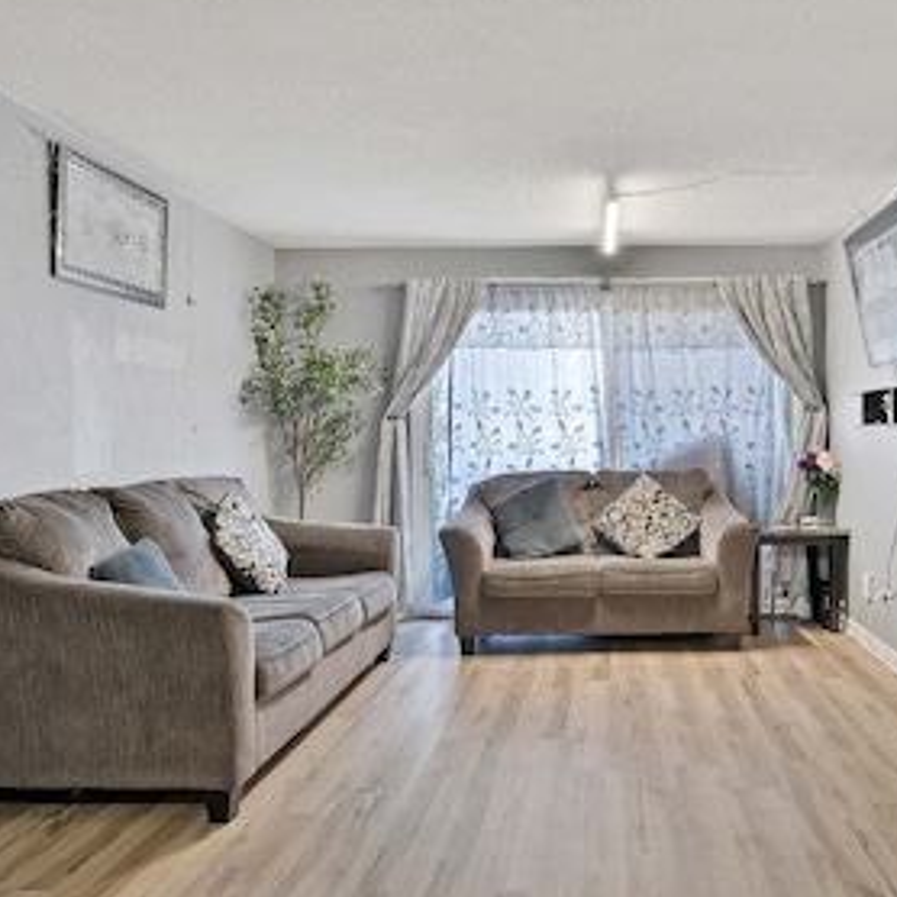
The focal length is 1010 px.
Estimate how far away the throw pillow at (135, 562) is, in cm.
347.5
